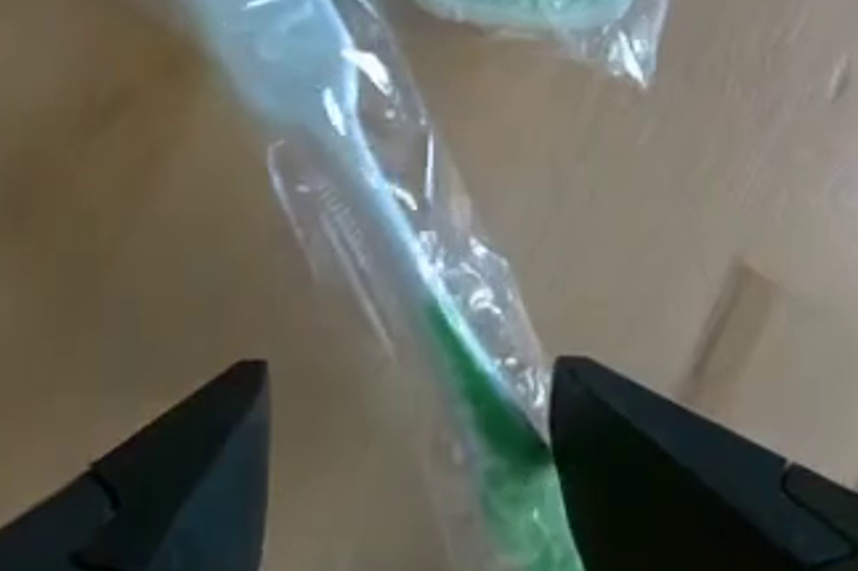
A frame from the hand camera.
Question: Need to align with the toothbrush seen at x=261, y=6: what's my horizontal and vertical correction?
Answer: The end effector points straight at the toothbrush seen at x=261, y=6 after shifting 2.2 centimeters to the left and 4.7 centimeters up.

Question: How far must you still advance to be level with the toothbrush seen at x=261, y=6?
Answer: The forward distance from the fingertips along the tool axis to the toothbrush seen at x=261, y=6 is 1.7 centimeters.

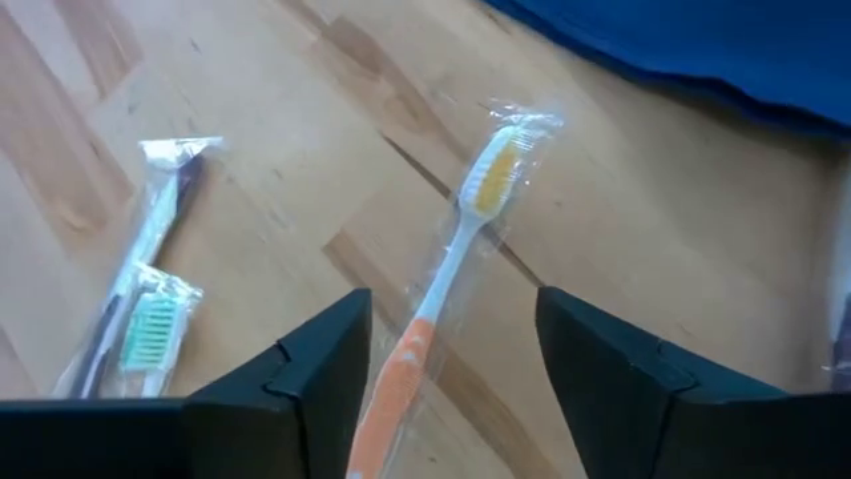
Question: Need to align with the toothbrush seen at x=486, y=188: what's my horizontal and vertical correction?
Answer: The end effector points straight at the toothbrush seen at x=486, y=188 after shifting 1.0 centimeters to the right and 2.1 centimeters up.

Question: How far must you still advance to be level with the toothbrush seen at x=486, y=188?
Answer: The forward distance from the fingertips along the tool axis to the toothbrush seen at x=486, y=188 is 4.1 centimeters.

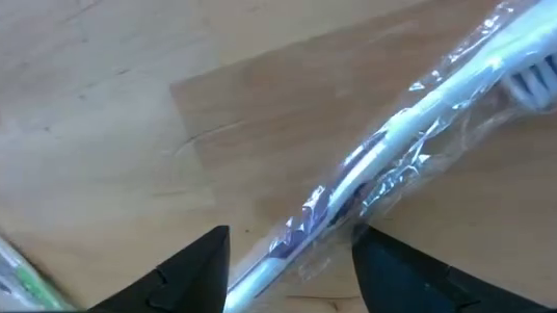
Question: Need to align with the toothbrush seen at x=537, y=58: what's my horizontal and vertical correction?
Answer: The end effector points straight at the toothbrush seen at x=537, y=58 after shifting 4.8 centimeters to the right and 5.6 centimeters up.

